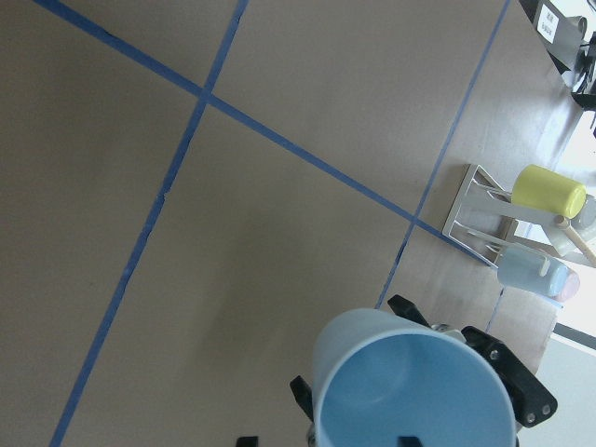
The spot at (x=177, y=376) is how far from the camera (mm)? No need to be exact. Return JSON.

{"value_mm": 480}

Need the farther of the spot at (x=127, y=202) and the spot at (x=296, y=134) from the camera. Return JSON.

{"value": "spot at (x=296, y=134)"}

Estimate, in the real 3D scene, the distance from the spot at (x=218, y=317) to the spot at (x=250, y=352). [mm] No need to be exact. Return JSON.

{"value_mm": 75}

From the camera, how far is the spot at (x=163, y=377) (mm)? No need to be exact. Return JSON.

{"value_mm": 469}

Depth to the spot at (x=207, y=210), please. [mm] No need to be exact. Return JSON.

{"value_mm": 452}

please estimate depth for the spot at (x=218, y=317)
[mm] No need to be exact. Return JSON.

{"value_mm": 494}

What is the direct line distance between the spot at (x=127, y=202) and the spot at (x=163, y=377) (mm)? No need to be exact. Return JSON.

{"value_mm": 199}

